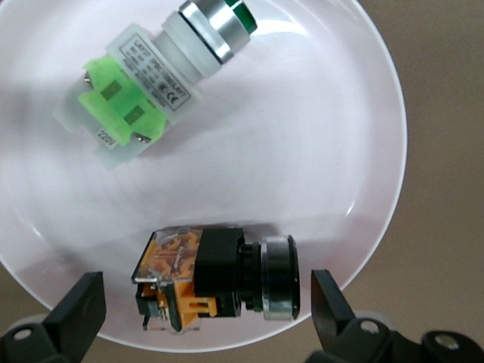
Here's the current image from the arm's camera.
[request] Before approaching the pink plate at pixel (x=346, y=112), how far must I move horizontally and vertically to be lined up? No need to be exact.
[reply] right: 6 cm, up: 8 cm
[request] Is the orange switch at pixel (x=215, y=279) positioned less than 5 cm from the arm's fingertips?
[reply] yes
